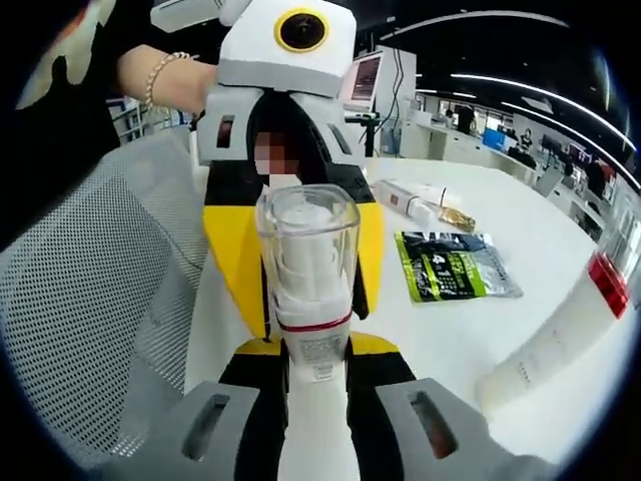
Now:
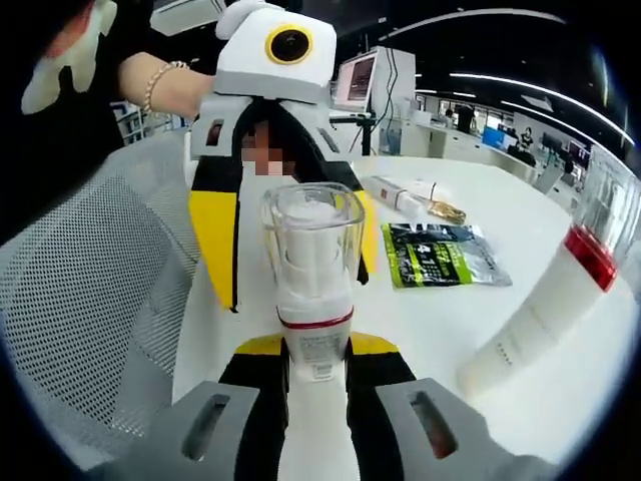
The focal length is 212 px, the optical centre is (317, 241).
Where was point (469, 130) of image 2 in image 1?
[469, 131]
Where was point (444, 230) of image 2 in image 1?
[456, 239]
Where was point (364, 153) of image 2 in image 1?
[367, 154]
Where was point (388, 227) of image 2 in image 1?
[401, 236]
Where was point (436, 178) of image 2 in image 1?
[444, 183]
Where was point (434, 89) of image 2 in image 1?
[434, 89]
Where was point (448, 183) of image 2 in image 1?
[456, 188]
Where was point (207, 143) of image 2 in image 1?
[218, 144]
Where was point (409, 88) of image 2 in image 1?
[409, 88]
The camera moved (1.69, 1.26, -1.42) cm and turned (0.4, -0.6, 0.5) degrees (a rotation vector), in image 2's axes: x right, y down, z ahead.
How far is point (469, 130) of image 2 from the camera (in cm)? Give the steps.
Match in image 1: (469, 131)
Lens distortion: too large to triangulate
Estimated depth ≈ 303.4 cm
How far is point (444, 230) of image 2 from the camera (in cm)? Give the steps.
Match in image 1: (456, 239)
Lens distortion: too large to triangulate
Estimated depth ≈ 25.7 cm
